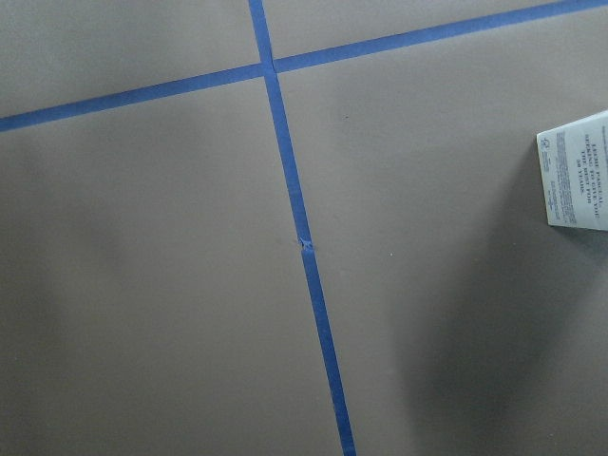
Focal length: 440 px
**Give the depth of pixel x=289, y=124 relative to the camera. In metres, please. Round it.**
Close to 0.33 metres.

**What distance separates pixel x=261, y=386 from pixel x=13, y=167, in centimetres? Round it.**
I get 25 centimetres.

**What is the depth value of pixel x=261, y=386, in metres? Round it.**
Roughly 0.34 metres.

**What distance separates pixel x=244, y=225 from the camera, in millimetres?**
333 millimetres.

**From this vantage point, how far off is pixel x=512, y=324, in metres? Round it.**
Depth: 0.34 metres.

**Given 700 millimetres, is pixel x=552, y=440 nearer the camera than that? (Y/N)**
Y

